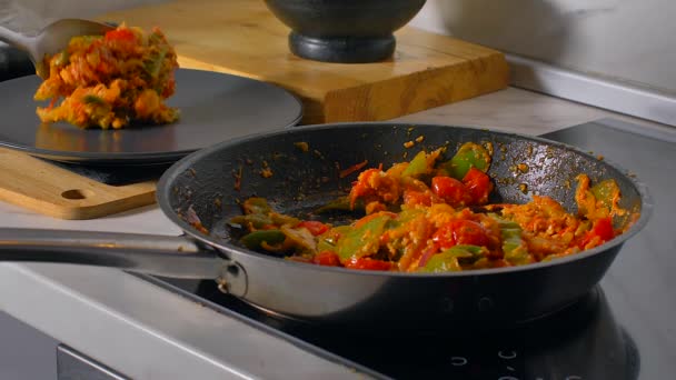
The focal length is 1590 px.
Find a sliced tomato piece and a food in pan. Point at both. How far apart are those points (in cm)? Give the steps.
Sliced tomato piece: at (460, 233), depth ≈ 85.0 cm
Food in pan: at (437, 219), depth ≈ 88.3 cm
Gap across the image ≈ 1.3 cm
Depth gap = 88.3 - 85.0 = 3.3 cm
Straight-line distance = sqrt(gap across the image^2 + depth gap^2) = sqrt(1.3^2 + 3.3^2) = 3.5 cm
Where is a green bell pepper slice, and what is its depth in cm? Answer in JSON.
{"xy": [451, 259], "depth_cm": 83.3}
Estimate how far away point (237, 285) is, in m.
0.82
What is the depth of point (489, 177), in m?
1.03
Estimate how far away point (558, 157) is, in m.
0.99
